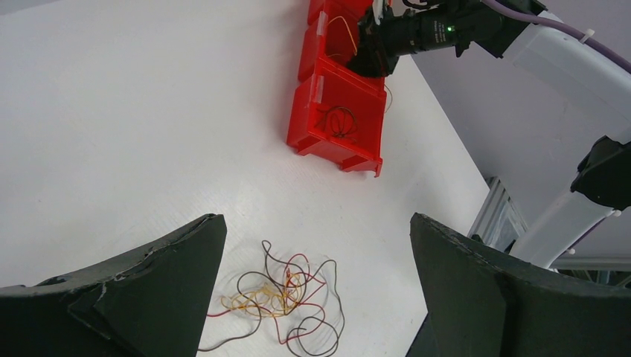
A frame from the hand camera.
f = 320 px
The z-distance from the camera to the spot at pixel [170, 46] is 44.1 cm.
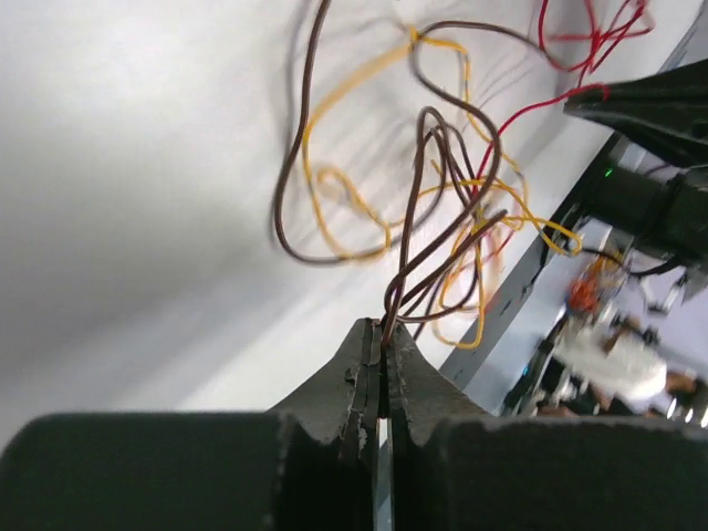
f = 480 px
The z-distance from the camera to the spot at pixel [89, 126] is 8.5 cm.
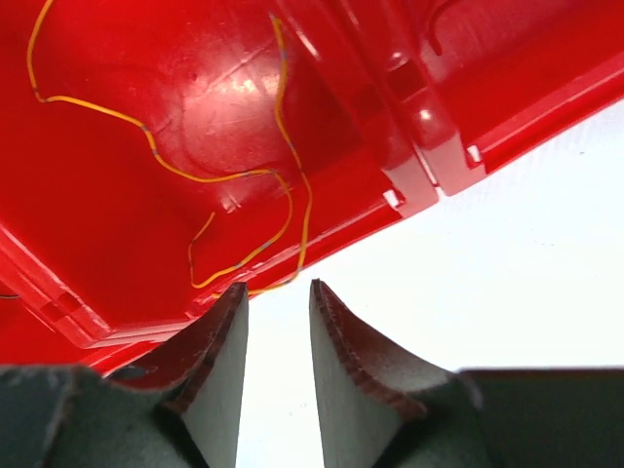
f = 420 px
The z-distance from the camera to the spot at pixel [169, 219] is 19.6 cm.
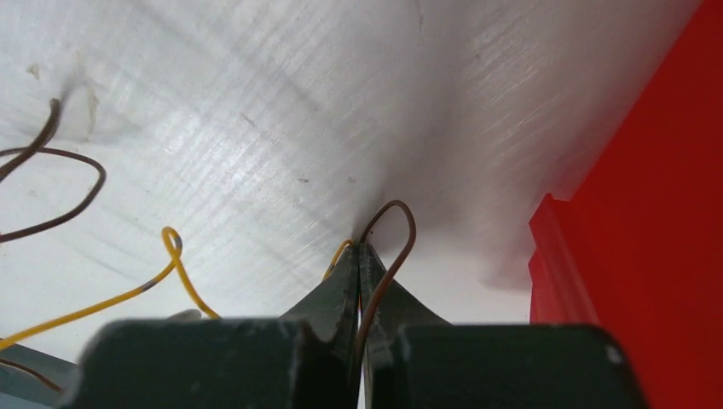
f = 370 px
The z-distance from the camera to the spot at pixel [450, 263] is 15.3 cm.
